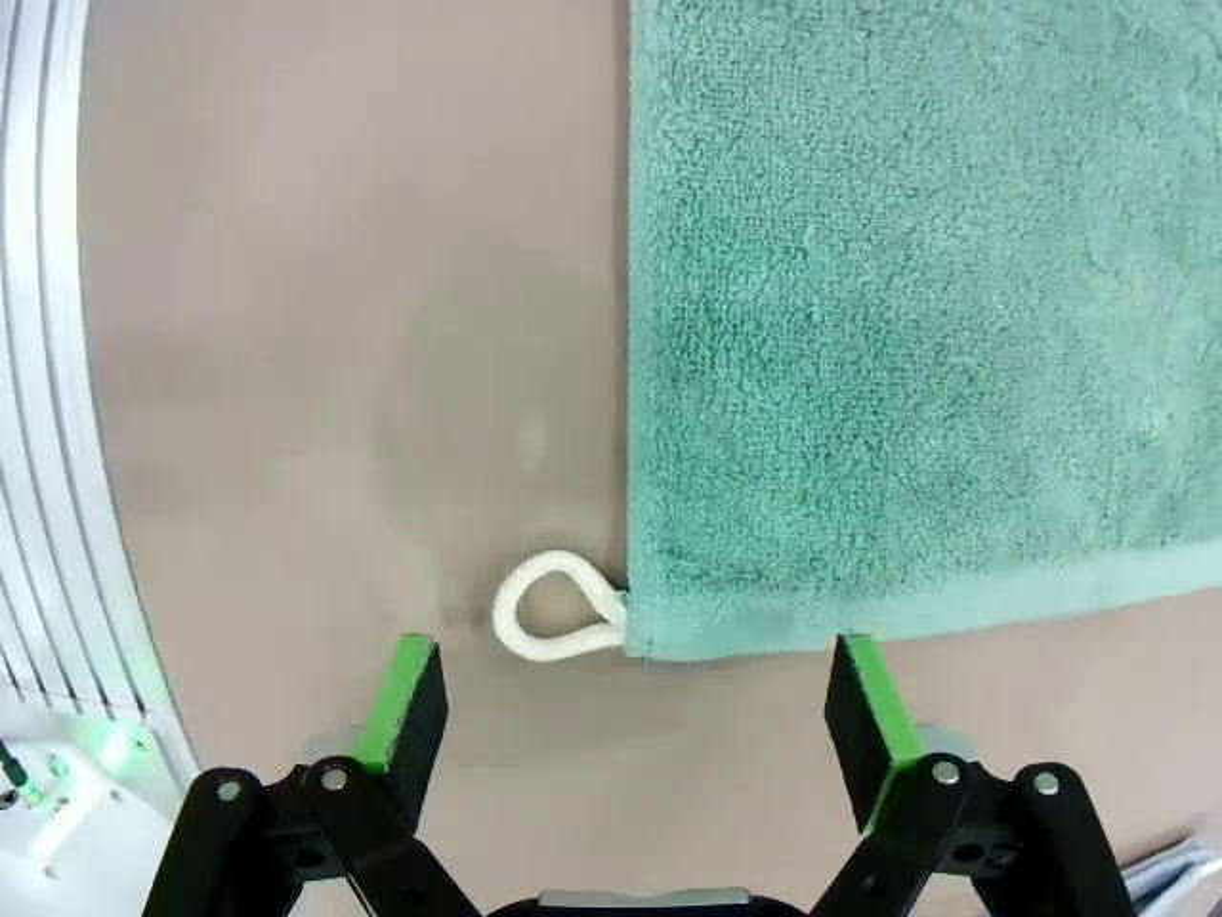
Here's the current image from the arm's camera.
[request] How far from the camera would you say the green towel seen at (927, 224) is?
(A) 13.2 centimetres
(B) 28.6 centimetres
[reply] (A) 13.2 centimetres
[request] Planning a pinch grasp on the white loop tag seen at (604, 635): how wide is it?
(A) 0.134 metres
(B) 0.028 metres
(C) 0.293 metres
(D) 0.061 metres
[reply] (B) 0.028 metres
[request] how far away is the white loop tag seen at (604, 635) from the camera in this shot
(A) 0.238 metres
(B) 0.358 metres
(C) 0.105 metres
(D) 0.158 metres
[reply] (D) 0.158 metres
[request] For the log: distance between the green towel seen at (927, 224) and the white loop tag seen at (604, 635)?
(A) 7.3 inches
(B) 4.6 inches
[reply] (B) 4.6 inches
